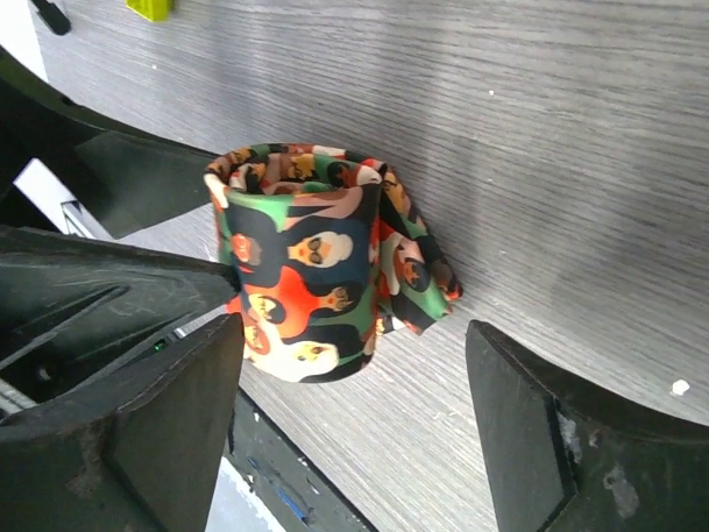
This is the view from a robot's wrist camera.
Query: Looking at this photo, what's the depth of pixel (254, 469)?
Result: about 413 millimetres
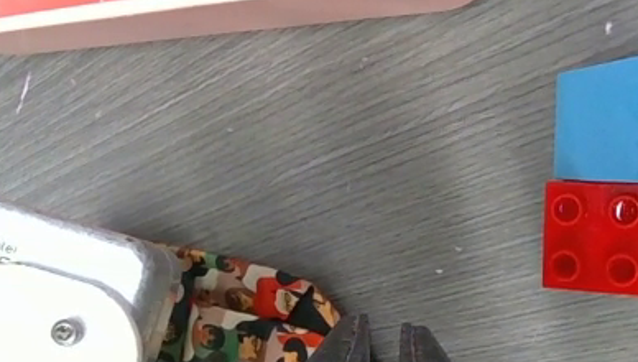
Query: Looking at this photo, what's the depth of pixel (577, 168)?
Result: about 199 millimetres
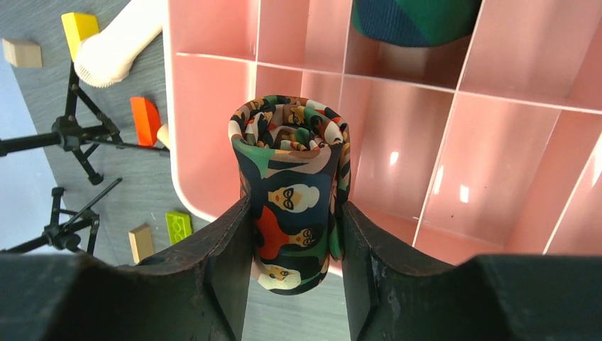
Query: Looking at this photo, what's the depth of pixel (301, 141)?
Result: about 157 millimetres
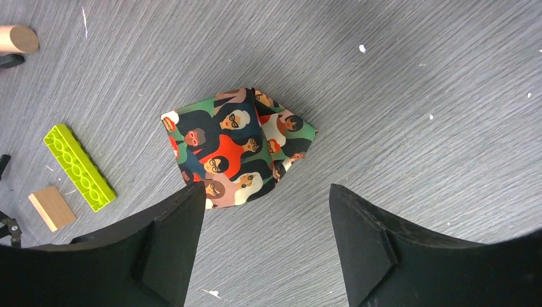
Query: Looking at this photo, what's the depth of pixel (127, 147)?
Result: about 275 millimetres
